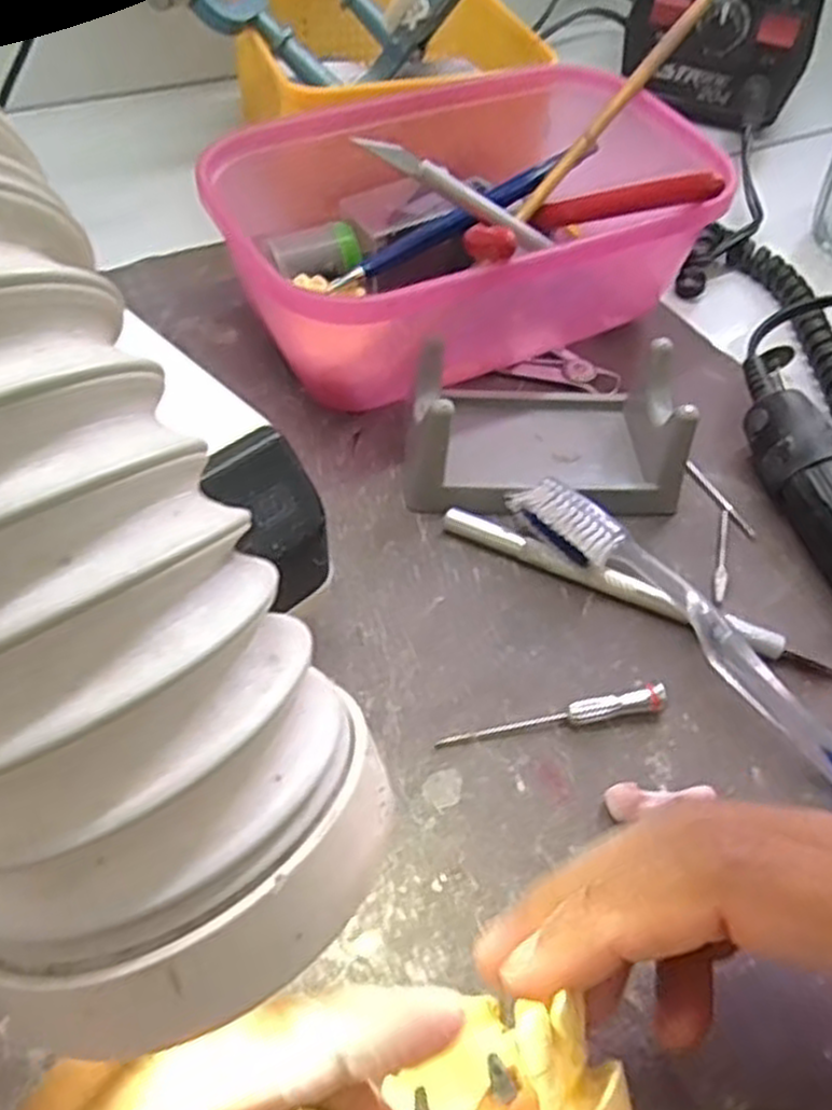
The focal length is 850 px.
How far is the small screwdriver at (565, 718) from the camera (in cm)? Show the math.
Edge pixels: (435, 742), (666, 700)
Real size across the view ≈ 6.8 cm
Size in pixels = sqrt((666 - 435)^2 + (742 - 700)^2) = 235 px
Distance = focal length * real size / size in pixels = 850 * 6.8 / 235 = 24.6 cm
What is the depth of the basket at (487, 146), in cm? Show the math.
Edge pixels: (244, 294), (716, 145)
Real size across the view ≈ 20.4 cm
Size in pixels = sqrt((716 - 244)^2 + (294 - 145)^2) = 495 px
Distance = focal length * real size / size in pixels = 850 * 20.4 / 495 = 35.0 cm
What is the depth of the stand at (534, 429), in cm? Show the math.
Edge pixels: (407, 427), (696, 427)
Real size across the view ≈ 10.3 cm
Size in pixels = 696 - 407 = 289 px
Distance = focal length * real size / size in pixels = 850 * 10.3 / 289 = 30.3 cm
